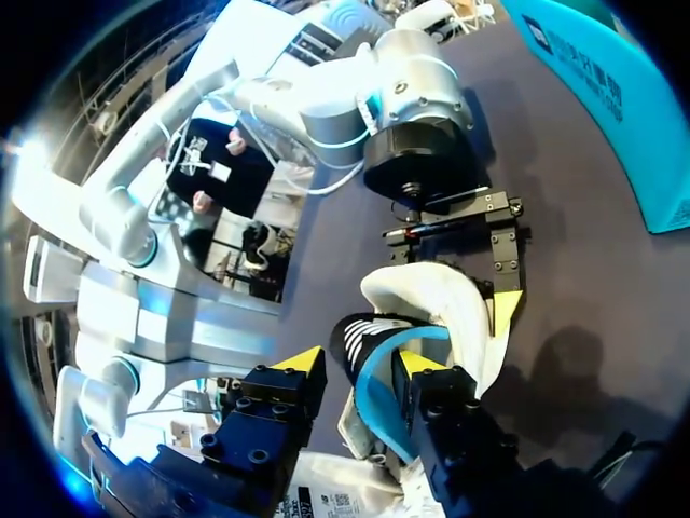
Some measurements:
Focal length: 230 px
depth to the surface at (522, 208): 133mm.
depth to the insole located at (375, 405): 94mm.
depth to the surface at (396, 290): 126mm.
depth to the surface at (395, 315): 142mm.
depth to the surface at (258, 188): 1106mm.
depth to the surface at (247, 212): 1147mm.
